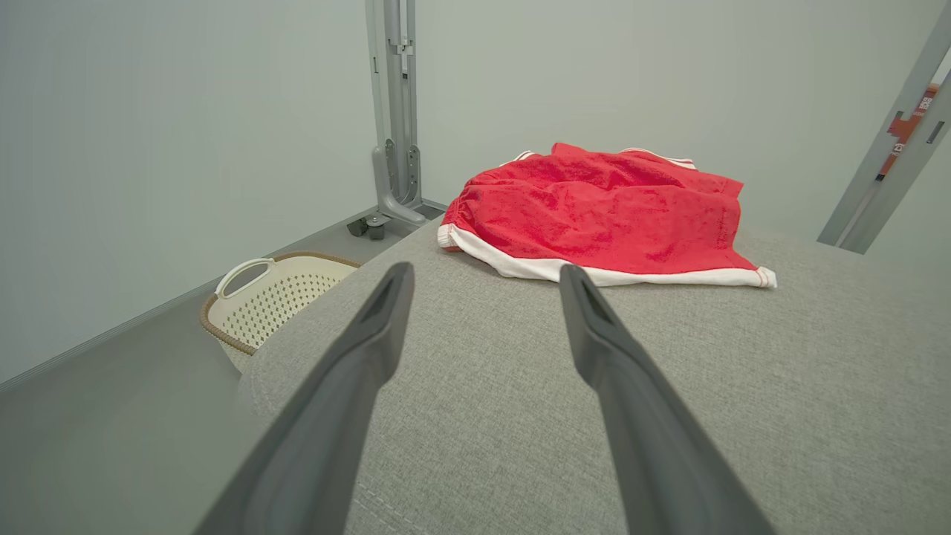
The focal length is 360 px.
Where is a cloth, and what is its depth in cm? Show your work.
Position in the image: (632, 216)
Endpoints: (449, 205), (737, 225)
Size in the image = √((737 − 449)² + (225 − 205)²) = 289 px
Real size ≈ 29.0 cm
Distance = focal length × real size ÷ size in the image = 360 × 29.0 ÷ 289 = 36.1 cm
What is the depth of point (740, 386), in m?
0.232
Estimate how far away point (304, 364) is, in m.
0.255
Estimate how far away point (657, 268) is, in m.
0.324
